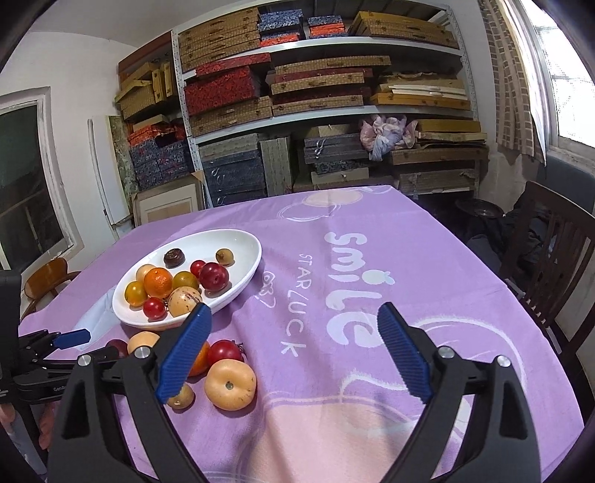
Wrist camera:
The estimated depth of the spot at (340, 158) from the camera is 50.0 inches.
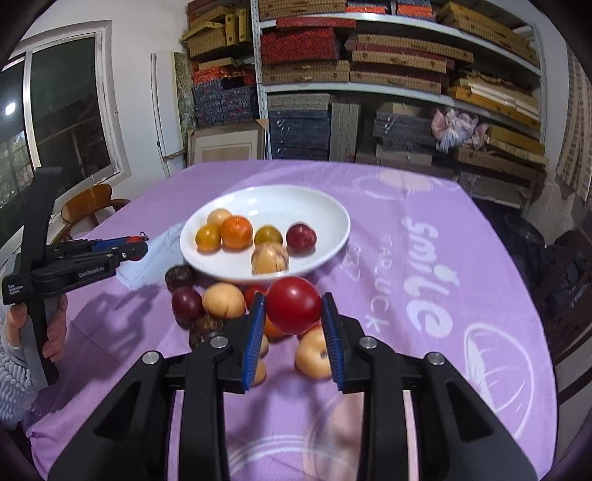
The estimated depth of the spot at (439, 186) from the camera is 20.6 inches.
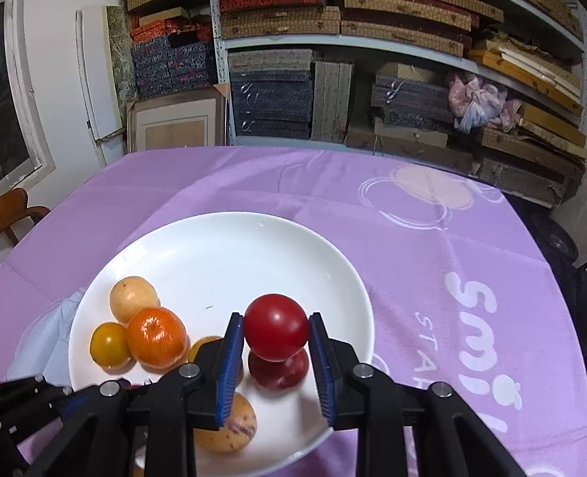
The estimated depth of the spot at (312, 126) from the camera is 47.3 inches.
